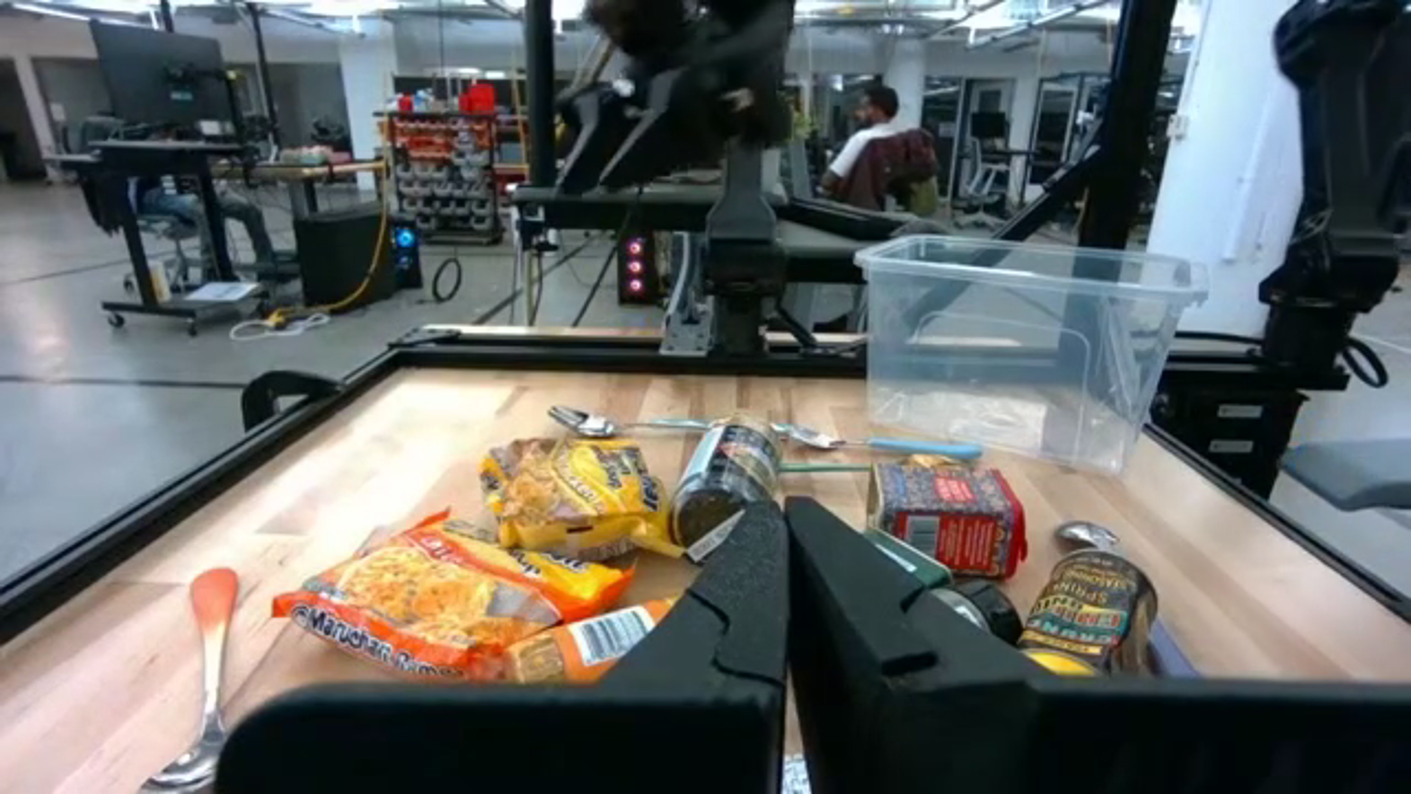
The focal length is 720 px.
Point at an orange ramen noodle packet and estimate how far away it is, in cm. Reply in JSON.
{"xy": [408, 605], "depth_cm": 32.9}
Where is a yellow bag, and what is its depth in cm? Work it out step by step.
Location: (576, 497)
Edges: (486, 499), (664, 499)
Span in pixels = 664 - 486 = 178 px
Physical span ~ 10.4 cm
Distance from the camera = focal length * physical span / span in pixels = 720 * 10.4 / 178 = 42.1 cm
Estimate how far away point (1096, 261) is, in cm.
65.5
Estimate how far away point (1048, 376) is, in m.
0.555
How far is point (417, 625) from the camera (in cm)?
32.0
